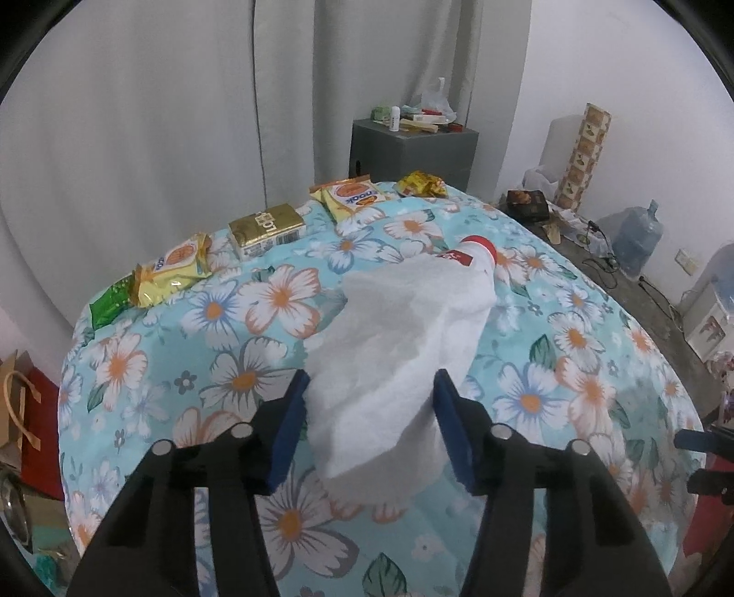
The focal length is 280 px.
Q: Please compare the point at x=426, y=128 and the point at x=298, y=98 and say which is nearer to the camera. Tell me briefly.
A: The point at x=298, y=98 is closest.
Q: Identify whichever of the point at x=383, y=159 and the point at x=137, y=290 lies farther from the camera. Tell me briefly.
A: The point at x=383, y=159 is further away.
Q: How far from the camera would you say the point at x=558, y=322 is (cm)? No need to be exact. Tell me briefly.
A: Depth: 22 cm.
Q: In three-dimensional space, how far apart are the point at x=383, y=159 and the point at x=426, y=128 (cm)? No need to be exact. Tell me briefly.
A: Straight line: 25 cm.
Q: How much distance lies between the point at x=285, y=498 and the point at x=137, y=290, point to point (cm)? No need to be exact. Tell me briefly.
A: 25 cm
